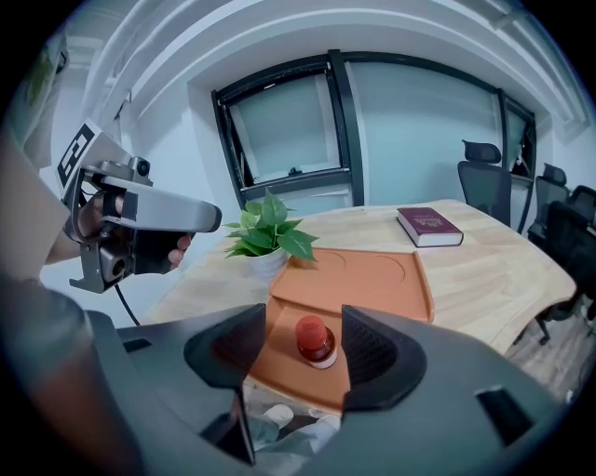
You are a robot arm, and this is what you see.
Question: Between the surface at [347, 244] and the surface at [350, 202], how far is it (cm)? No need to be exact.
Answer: 72cm

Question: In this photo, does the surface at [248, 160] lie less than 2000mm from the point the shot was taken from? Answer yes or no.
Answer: Yes

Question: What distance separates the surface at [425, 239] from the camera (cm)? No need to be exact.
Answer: 32cm

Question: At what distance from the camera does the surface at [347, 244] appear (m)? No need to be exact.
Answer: 0.43m

